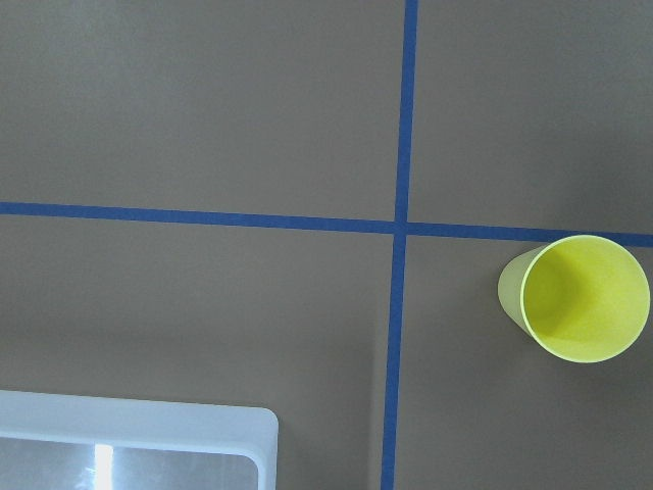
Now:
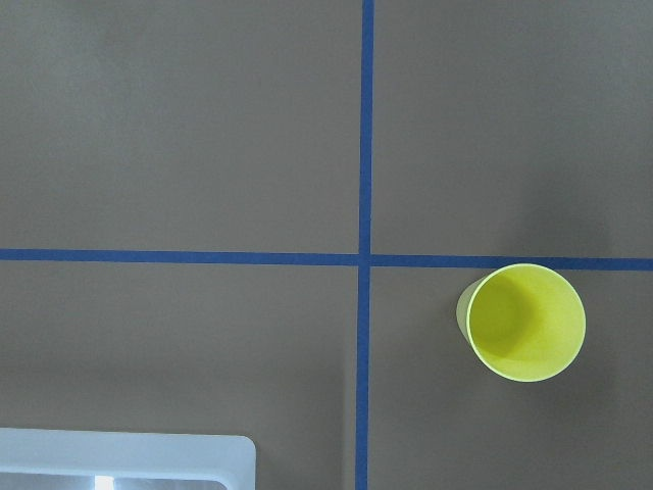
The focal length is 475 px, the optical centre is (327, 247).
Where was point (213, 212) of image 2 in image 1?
[239, 171]
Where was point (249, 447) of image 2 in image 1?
[273, 421]
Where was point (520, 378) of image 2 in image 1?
[575, 358]
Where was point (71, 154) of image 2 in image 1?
[86, 103]
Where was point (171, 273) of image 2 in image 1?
[192, 234]
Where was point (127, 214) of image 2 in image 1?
[145, 170]
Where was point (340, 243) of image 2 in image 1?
[375, 209]
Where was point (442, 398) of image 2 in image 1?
[478, 378]
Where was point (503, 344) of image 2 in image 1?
[548, 322]
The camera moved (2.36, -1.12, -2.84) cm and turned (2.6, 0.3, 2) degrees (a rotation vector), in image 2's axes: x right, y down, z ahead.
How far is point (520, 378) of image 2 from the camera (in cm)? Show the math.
Match in image 1: (575, 358)
Lens distortion: small
Corrected for the turn = (575, 358) rotated by (-2.6, -0.3, -2) degrees = (579, 372)
Disparity in x = 579 - 520 = 59 px
Pixels from centre = 579 - 327 = 252 px
Depth = (focal length · move right - pixels from centre · move ahead) / disparity = (475 · 2.36 - 252 · (-2.84)) / 59 = (1121 - (-715.68)) / 59 = 1836.68 / 59 = 31.1 cm
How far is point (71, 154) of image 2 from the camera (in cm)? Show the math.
Match in image 1: (86, 103)
Lens distortion: small
Corrected for the turn = (86, 103) rotated by (-2.6, -0.3, -2) degrees = (81, 134)
Disparity in y = 134 - 154 = -20 px
Pixels from centre = 134 - 247 = -113 px
Depth = (focal length · move down - pixels from centre · move ahead) / disparity = (475 · (-1.12) - (-113) · (-2.84)) / (-20) = (-532 - 320.92) / (-20) = -852.92 / (-20) = 42.6 cm
